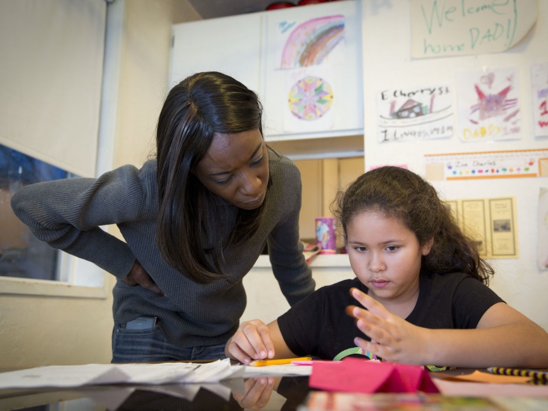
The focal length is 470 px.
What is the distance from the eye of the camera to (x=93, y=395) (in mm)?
432

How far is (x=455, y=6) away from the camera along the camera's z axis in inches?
68.0

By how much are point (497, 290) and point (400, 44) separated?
95 cm

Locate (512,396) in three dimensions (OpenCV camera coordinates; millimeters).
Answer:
(180, 143, 355)

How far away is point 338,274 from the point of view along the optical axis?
5.65ft

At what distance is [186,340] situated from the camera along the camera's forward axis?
3.36 ft

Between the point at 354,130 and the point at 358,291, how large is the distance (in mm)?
1415

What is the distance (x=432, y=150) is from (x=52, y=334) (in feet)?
4.59

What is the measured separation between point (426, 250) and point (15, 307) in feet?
3.67

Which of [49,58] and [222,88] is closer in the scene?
[222,88]

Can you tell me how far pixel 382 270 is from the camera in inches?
32.4

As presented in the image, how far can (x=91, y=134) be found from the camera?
1761mm

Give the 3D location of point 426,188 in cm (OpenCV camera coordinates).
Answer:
(31, -4, 97)

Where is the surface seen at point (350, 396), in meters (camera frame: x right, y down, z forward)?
(0.05, 0.13, 0.32)

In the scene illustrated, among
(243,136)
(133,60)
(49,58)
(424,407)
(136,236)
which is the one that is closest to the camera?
(424,407)

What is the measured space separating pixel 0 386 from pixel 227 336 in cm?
62

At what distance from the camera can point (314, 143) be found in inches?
81.0

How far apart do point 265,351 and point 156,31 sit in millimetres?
1768

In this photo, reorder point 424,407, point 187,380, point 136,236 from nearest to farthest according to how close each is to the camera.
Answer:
1. point 424,407
2. point 187,380
3. point 136,236

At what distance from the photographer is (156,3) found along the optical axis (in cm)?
213

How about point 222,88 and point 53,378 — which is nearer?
point 53,378

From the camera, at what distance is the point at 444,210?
100 cm

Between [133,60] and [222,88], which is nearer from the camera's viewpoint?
[222,88]
